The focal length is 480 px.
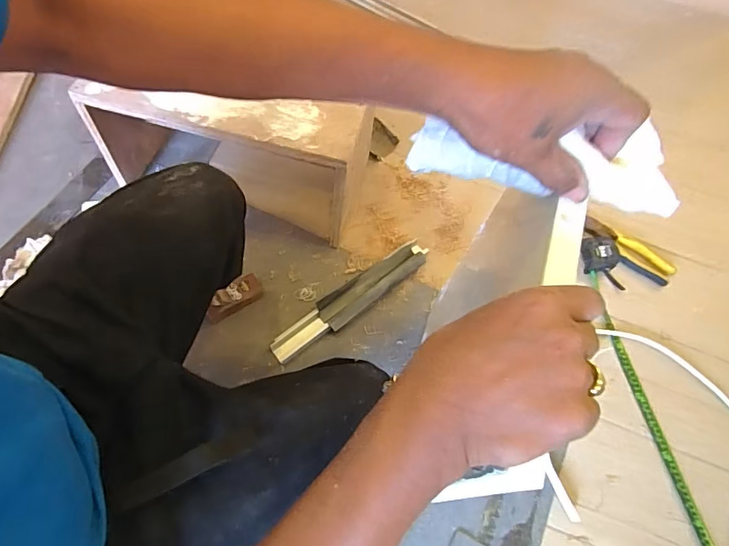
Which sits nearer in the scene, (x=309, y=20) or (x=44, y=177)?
(x=309, y=20)

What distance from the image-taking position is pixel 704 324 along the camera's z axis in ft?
3.073

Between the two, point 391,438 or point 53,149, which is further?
point 53,149

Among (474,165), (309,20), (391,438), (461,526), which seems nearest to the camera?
(391,438)

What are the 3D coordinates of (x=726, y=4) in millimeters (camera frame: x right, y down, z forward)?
(967, -717, 1379)

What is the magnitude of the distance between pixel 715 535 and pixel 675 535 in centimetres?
6.7

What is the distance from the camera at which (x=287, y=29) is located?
0.932 ft

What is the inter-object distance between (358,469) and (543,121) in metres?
0.230

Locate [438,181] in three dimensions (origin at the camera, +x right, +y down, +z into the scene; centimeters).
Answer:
(15.2, -19.0, 102.2)

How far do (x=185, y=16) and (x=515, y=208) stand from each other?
0.838 meters

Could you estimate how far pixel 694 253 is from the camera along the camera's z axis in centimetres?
101.4

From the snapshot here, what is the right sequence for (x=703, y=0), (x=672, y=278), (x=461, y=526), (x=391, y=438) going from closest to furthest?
(x=391, y=438), (x=461, y=526), (x=672, y=278), (x=703, y=0)

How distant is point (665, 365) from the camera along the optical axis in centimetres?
88.9

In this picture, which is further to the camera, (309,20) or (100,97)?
(100,97)

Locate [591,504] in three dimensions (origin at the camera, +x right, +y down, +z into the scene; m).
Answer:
(0.355, 0.365, 0.758)

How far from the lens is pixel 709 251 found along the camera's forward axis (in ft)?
3.336

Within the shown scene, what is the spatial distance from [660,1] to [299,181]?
119.7cm

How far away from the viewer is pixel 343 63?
295 mm

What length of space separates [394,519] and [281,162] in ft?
2.725

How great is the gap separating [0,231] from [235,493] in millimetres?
746

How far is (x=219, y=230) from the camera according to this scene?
0.569 metres

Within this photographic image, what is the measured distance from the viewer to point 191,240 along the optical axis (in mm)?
551

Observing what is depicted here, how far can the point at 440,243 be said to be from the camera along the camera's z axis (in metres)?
0.956
